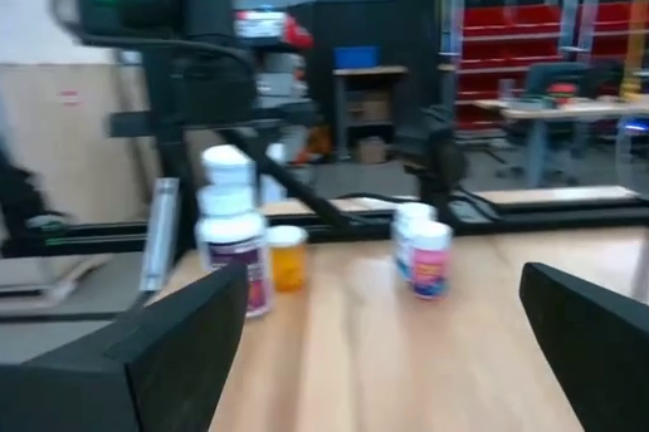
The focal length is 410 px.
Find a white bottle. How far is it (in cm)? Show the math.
Pixel: (230, 226)
Edge pixels: (200, 254), (267, 248)
Size in the image = sqrt((267 - 200)^2 + (254 - 248)^2) = 67 px
Actual size: about 6.6 cm
Distance = focal length * actual size / size in the image = 410 * 6.6 / 67 = 40.4 cm
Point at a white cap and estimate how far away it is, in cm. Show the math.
Pixel: (221, 200)
Edge pixels: (199, 200), (253, 200)
Size in the image = 253 - 199 = 54 px
Actual size: about 5.1 cm
Distance = focal length * actual size / size in the image = 410 * 5.1 / 54 = 38.7 cm
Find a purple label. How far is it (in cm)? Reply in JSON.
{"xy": [240, 251], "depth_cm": 39.5}
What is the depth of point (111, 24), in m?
0.308
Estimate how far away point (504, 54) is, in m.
4.136
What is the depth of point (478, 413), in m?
0.295
